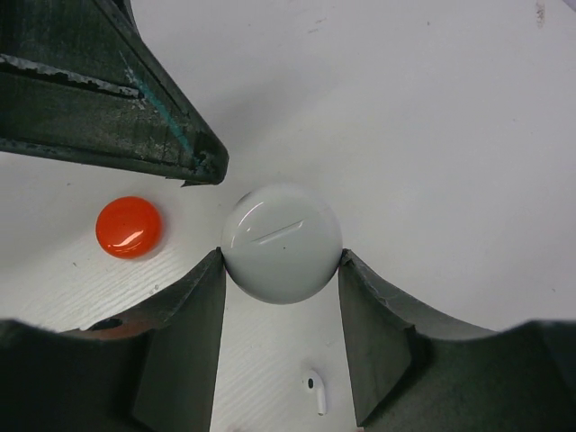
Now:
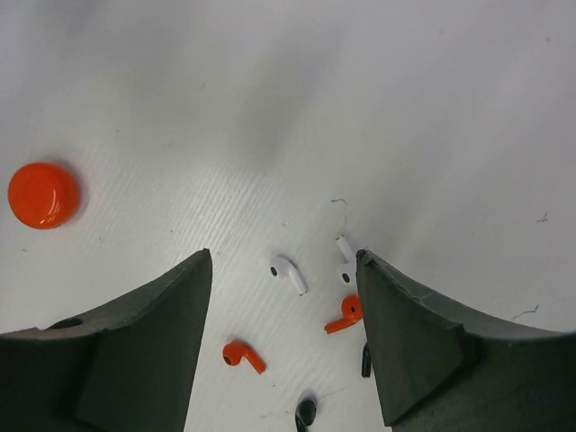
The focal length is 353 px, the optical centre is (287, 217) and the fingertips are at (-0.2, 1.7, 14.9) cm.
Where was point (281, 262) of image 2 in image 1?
[316, 378]
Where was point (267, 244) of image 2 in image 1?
[308, 355]
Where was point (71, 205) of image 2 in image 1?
[150, 241]
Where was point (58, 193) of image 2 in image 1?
[143, 227]
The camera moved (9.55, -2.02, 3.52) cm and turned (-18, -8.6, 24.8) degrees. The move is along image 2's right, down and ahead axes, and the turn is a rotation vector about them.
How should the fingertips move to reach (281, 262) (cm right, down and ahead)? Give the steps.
Same point in image 1: (316, 378)
Lens distortion: small
With the camera's turn undone = (316, 378) rotated by (18, 8.6, -24.8) degrees = (404, 227)
Shift in x = 404 - 281 = 123 px
Pixels from centre = 404 - 287 = 117 px
Depth = (focal length · move right - pixels from centre · move ahead) / shift = (353 · 9.55 - 117 · 3.52) / 123 = (3371.15 - 411.84) / 123 = 2959.31 / 123 = 24.1 cm
Right of the camera = (x - centre x) · depth / focal length = (281 - 287) · 24.1 / 353 = -0.4 cm
Down from the camera = (y - centre y) · depth / focal length = (262 - 217) · 24.1 / 353 = 3.1 cm
Offset = (right, down, depth) - fingertips = (-0.4, 3.1, 24.1) - (-0.2, 1.7, 14.9) = (-0.2, 1.4, 9.2) cm
If I closed now, would that point be between the fingertips? no
